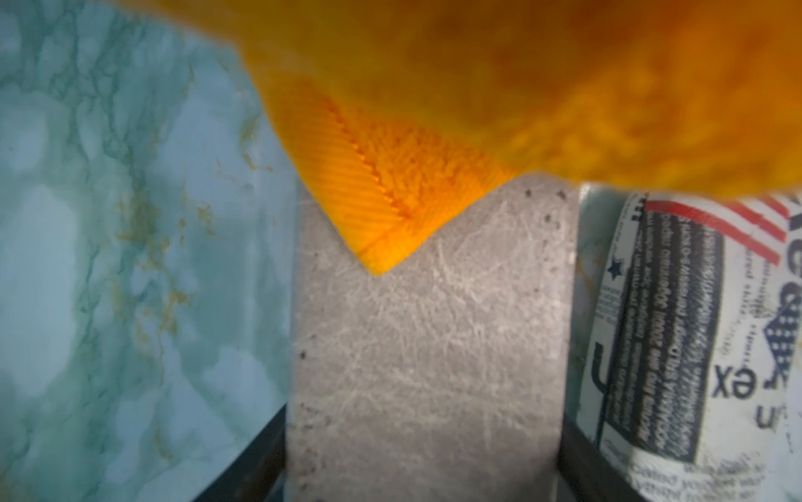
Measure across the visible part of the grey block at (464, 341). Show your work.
Real size: about 6.3 cm
Edges: (294, 332), (567, 347)
Apparent size = sqrt((567 - 294)^2 + (347 - 332)^2) = 273 px
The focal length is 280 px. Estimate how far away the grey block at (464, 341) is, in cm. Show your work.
Depth = focal length * real size / apparent size = 280 * 6.3 / 273 = 6.5 cm
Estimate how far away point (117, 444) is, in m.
0.124
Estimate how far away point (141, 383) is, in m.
0.123
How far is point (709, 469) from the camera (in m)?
0.086
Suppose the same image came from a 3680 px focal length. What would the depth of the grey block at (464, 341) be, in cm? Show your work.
Depth = focal length * real size / apparent size = 3680 * 6.3 / 273 = 84.9 cm
